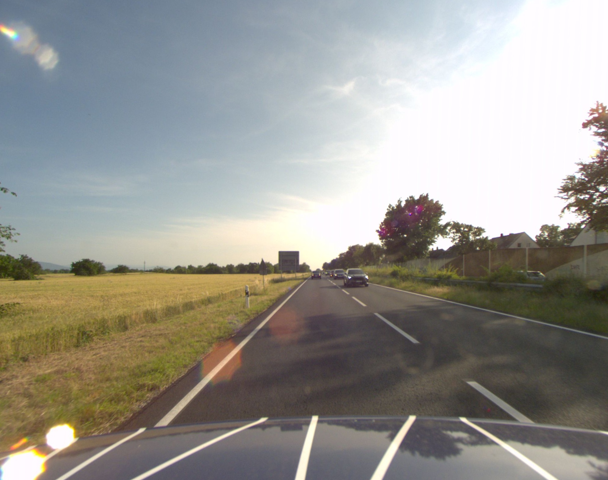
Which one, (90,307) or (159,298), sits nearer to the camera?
(90,307)

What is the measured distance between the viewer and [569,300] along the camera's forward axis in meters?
8.68

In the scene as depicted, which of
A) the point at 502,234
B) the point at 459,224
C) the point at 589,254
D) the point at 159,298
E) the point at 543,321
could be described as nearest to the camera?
the point at 543,321

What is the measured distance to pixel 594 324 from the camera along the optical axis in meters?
6.45

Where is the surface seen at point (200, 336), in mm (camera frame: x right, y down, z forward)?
(-2791, 2627, 7669)

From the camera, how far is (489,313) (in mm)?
9249

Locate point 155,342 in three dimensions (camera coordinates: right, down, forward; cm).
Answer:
(-362, 254, 699)

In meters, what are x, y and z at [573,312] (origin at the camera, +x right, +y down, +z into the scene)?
(7.36, 1.96, 7.34)

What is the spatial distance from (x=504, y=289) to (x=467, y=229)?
39253 mm

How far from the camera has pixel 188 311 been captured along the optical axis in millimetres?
14512

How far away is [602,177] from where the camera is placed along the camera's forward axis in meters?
21.5

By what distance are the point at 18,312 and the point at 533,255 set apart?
122 feet

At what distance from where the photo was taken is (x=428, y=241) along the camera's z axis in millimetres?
65586

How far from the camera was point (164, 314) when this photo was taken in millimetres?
12382

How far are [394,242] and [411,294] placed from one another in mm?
54077

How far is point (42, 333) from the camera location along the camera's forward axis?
7567 mm

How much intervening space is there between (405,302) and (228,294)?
1384cm

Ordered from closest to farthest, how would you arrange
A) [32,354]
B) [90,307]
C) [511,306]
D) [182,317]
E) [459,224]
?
[32,354], [511,306], [182,317], [90,307], [459,224]

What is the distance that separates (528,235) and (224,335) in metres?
76.1

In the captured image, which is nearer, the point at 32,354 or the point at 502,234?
the point at 32,354

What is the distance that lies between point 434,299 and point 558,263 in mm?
18433

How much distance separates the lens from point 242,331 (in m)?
8.02

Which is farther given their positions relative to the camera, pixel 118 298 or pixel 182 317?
pixel 118 298
